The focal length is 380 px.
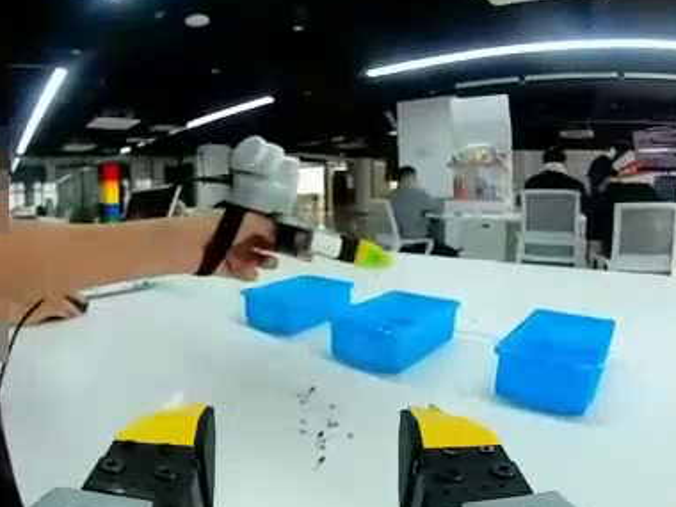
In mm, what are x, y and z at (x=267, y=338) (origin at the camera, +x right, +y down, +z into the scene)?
(-105, 131, 554)

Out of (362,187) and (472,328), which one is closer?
(472,328)

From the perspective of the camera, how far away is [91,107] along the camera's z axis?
13.651 ft

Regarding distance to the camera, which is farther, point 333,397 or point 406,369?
point 406,369

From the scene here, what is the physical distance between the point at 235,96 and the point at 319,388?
194.39 inches

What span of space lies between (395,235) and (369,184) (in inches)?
64.88

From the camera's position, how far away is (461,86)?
15.240 feet

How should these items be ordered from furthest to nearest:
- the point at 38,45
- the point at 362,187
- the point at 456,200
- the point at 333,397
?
the point at 362,187, the point at 456,200, the point at 38,45, the point at 333,397

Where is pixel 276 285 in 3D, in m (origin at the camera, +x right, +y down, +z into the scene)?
(-0.113, 0.060, 0.687)

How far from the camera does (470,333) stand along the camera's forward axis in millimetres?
556

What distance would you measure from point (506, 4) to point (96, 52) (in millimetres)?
3940

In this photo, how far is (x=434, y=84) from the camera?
4.611 m

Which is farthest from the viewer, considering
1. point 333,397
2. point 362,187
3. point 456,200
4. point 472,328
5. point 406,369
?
point 362,187

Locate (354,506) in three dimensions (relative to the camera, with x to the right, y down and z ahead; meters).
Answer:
(0.016, 0.183, 0.227)

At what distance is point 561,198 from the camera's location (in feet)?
7.557

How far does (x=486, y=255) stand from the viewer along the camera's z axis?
3.187 m

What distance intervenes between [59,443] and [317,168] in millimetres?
4565

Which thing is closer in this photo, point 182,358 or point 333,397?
point 333,397

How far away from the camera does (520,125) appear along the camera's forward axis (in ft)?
15.945

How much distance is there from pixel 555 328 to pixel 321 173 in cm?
436.1

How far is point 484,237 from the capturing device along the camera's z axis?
319.1cm

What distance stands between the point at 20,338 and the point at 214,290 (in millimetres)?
453

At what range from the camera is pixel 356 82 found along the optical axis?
4.534 metres
